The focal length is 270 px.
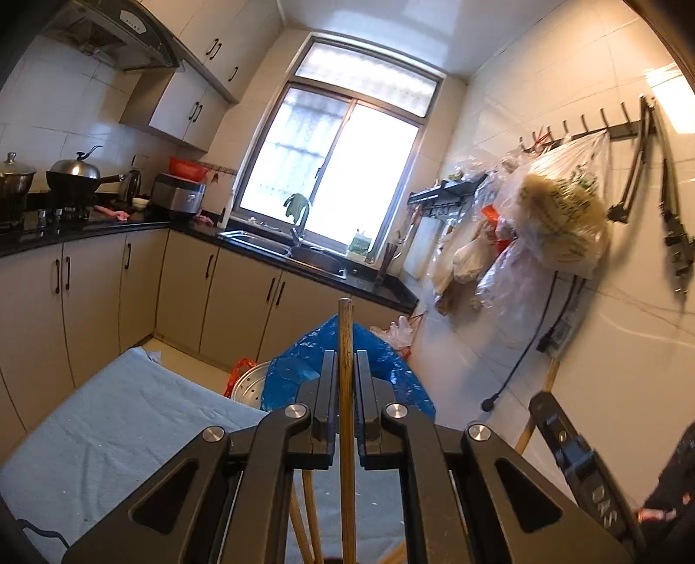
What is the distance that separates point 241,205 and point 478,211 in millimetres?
1707

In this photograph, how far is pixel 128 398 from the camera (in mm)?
288

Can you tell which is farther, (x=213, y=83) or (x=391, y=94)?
(x=391, y=94)

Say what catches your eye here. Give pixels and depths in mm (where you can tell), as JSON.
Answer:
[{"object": "steel pot", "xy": [249, 386], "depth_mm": 737}, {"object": "wooden chopstick", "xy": [345, 391]}, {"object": "blue-grey cloth", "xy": [108, 434]}]

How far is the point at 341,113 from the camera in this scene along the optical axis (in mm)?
1730

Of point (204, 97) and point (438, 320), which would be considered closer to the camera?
point (438, 320)

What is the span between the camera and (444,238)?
113.3 centimetres

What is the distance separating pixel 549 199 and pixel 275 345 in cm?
136.1

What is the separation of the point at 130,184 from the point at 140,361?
1.42 m

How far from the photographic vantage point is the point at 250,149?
1.68m

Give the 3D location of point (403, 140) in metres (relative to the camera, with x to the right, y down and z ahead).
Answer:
(0.433, -1.121, 1.765)

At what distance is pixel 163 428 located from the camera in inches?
11.13

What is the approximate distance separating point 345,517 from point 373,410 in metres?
0.06

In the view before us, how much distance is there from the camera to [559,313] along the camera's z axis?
0.45 m

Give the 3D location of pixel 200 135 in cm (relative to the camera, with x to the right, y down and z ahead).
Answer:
(-100.6, -106.6, 142.8)

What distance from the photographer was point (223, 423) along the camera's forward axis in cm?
35.5

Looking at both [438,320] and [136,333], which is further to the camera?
[136,333]

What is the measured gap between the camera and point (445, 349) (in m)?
0.92
